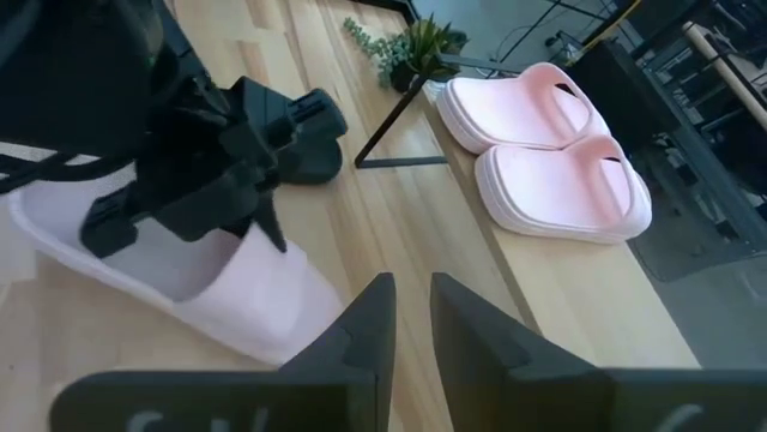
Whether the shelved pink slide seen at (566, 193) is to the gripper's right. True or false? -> true
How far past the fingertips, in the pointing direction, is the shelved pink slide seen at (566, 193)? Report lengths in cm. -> ~25 cm
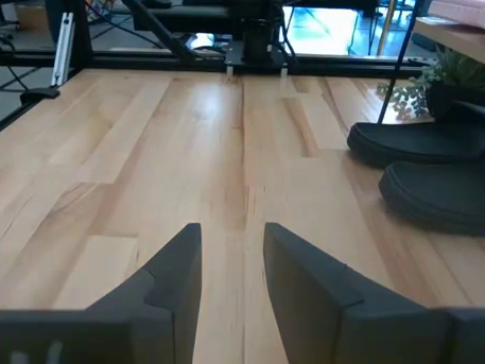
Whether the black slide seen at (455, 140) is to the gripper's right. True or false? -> true
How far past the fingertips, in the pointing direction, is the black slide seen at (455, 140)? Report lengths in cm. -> ~28 cm
